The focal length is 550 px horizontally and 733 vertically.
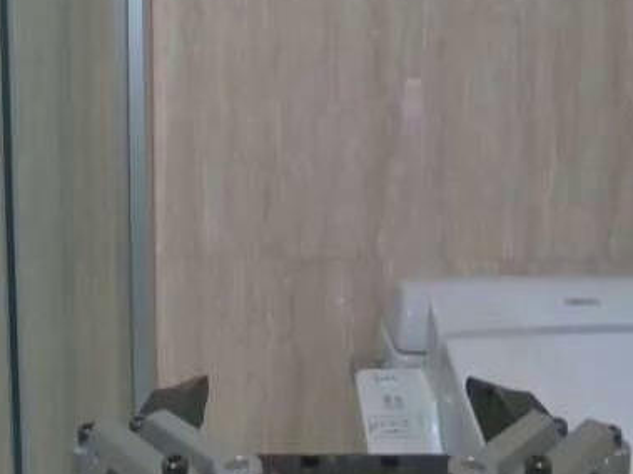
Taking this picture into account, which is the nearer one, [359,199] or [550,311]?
[550,311]

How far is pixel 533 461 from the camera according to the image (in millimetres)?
144

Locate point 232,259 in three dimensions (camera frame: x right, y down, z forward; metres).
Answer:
(-0.140, 0.027, 0.901)

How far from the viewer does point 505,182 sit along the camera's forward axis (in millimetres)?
921

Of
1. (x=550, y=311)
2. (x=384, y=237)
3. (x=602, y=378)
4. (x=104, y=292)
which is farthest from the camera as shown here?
(x=384, y=237)

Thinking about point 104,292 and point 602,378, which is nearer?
point 602,378

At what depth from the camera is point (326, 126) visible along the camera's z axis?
895 millimetres

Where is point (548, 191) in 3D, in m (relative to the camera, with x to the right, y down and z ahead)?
(0.397, -0.060, 0.926)

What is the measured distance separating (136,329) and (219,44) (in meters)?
0.37

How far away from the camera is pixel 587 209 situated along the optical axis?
93.3 cm

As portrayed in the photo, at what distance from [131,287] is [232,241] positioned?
169mm

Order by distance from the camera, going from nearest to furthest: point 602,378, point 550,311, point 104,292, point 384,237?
point 602,378
point 550,311
point 104,292
point 384,237

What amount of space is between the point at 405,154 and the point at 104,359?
53.2cm

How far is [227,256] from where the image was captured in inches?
35.44

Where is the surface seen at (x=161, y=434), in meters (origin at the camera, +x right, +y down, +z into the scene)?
(-0.045, 0.043, 0.157)

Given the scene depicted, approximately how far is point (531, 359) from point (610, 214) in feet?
1.52

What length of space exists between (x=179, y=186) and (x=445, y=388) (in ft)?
1.65

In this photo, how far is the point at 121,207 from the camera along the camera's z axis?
0.85m

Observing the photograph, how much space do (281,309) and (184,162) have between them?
24.2 cm

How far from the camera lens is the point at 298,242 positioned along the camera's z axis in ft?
2.96

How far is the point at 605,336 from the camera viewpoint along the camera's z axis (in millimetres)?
616

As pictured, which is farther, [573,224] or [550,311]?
[573,224]

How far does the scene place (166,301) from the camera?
902mm
